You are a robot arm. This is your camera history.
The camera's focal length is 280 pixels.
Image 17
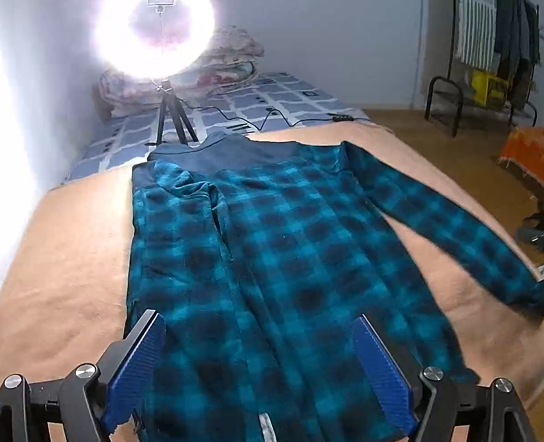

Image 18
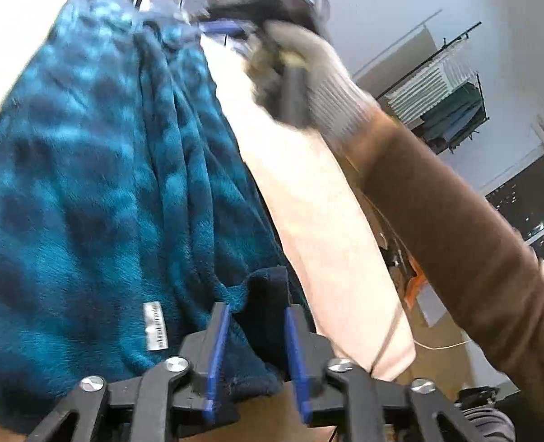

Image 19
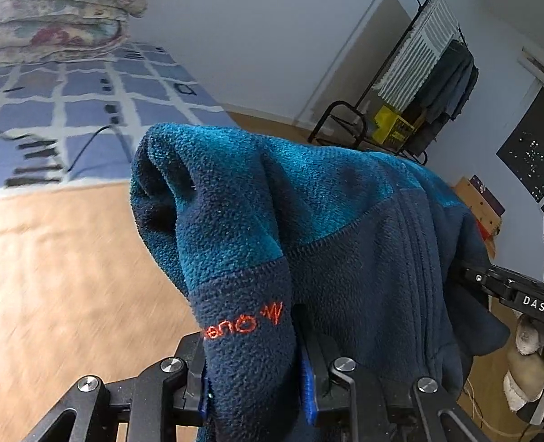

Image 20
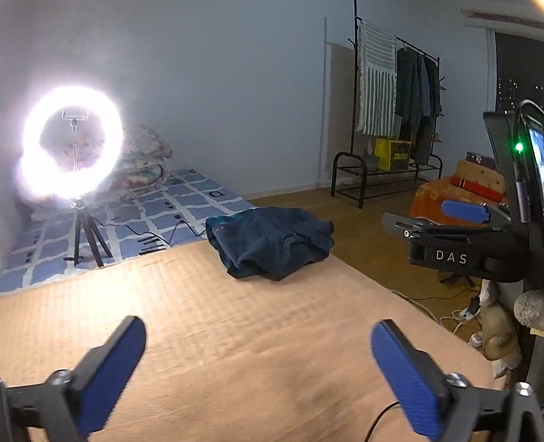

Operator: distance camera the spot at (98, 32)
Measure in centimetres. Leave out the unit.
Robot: 113.2
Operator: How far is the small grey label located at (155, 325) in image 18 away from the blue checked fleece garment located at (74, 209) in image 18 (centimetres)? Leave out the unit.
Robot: 9.3
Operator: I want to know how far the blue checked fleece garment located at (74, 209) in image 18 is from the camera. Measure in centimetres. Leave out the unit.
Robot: 15.1
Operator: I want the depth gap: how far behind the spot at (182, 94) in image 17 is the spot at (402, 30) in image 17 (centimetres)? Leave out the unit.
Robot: 60.6
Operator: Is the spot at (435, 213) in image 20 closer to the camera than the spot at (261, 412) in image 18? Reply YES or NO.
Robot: NO
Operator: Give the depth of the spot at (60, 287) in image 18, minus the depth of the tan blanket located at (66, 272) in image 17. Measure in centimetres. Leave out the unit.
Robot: -25.3
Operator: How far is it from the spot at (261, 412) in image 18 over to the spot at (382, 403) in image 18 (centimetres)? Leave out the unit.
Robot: 17.1
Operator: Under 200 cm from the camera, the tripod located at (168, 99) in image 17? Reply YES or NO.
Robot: YES
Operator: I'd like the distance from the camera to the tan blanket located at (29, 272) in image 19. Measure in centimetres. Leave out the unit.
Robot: 19.2
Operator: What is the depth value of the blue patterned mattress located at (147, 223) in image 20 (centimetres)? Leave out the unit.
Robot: 98.8
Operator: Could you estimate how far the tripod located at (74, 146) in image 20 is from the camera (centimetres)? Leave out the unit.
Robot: 57.1
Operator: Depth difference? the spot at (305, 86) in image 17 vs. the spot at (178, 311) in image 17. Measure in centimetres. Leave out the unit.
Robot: 95.8
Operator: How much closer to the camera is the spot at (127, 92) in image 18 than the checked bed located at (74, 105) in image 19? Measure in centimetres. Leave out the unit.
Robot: 20.3
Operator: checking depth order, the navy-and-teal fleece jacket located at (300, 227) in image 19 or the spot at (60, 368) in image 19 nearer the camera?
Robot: navy-and-teal fleece jacket located at (300, 227) in image 19
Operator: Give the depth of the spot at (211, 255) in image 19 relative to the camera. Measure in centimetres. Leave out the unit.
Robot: 8.1
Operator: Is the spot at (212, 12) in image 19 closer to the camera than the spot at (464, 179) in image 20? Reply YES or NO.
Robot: YES
